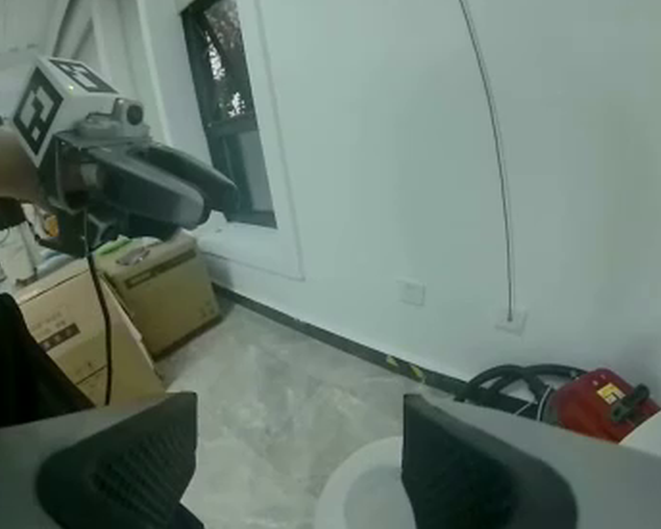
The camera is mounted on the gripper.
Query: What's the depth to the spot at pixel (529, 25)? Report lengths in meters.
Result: The spot at pixel (529, 25) sits about 0.50 meters away.
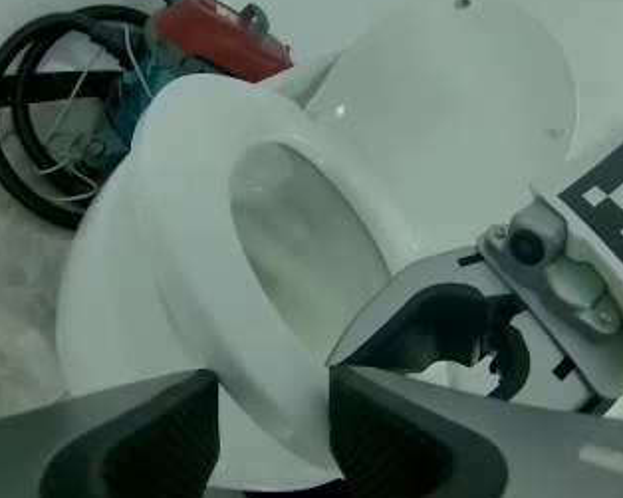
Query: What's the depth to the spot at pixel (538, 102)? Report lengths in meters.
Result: The spot at pixel (538, 102) sits about 0.39 meters away.
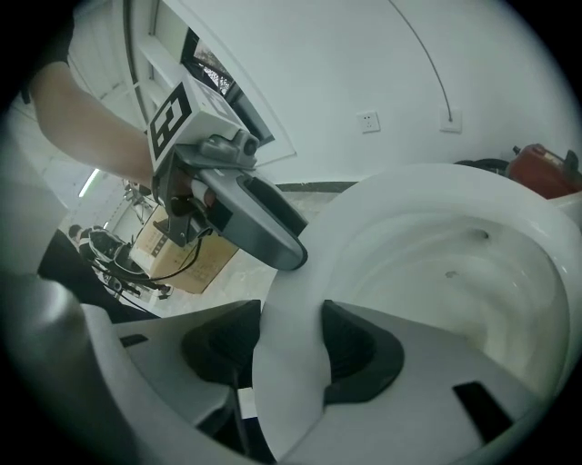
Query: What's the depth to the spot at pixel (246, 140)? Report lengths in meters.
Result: The spot at pixel (246, 140) sits about 0.12 meters away.
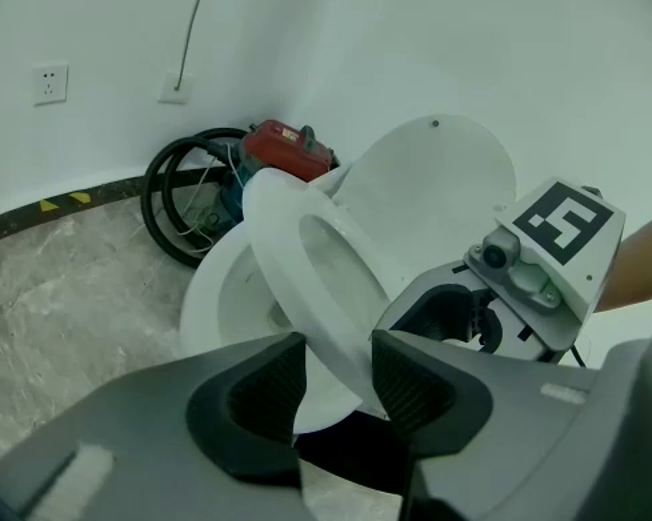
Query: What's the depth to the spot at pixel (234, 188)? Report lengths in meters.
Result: The spot at pixel (234, 188) sits about 0.61 meters away.
